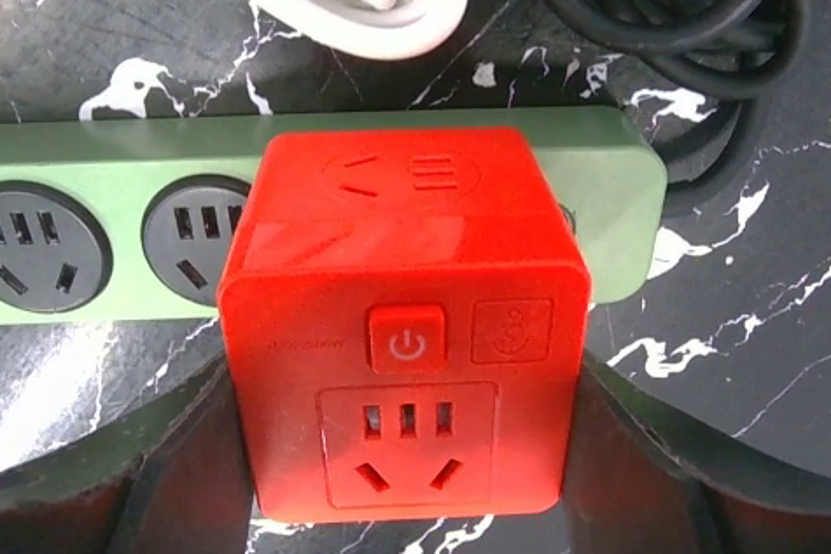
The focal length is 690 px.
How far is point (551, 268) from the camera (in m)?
0.11
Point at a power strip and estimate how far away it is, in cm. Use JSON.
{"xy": [77, 221], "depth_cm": 16.2}
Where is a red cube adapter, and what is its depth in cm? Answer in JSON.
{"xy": [403, 290], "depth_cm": 10.7}
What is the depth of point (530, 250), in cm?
11.0
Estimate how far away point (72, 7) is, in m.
0.17
